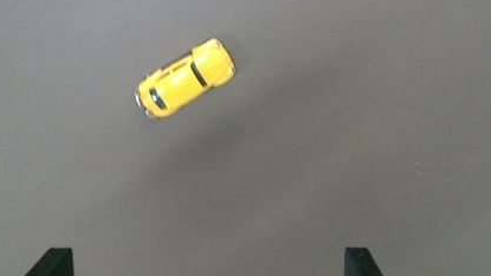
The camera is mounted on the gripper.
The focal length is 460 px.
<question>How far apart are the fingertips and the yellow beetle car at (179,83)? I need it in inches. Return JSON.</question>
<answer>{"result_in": 12.8}</answer>
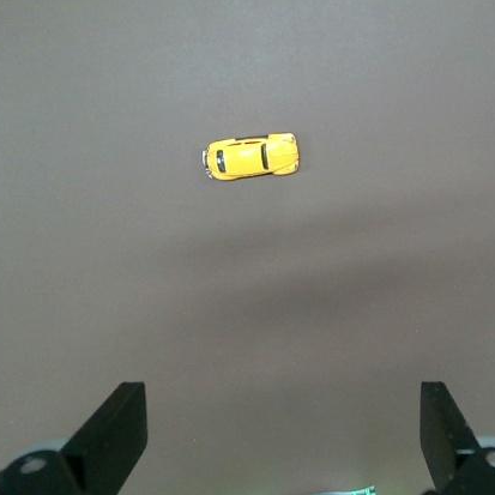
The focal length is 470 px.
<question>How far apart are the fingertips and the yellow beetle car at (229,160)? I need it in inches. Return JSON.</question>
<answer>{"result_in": 15.4}</answer>
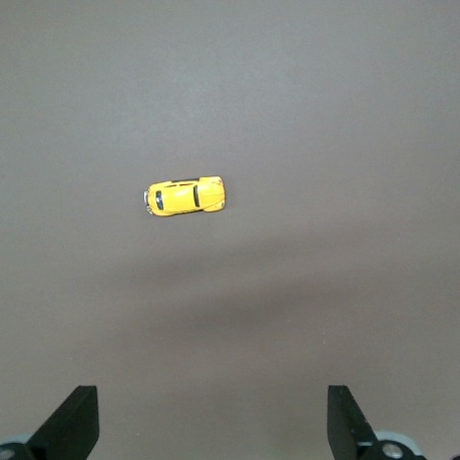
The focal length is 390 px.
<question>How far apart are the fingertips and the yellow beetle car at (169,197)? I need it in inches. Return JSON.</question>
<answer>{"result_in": 15.3}</answer>
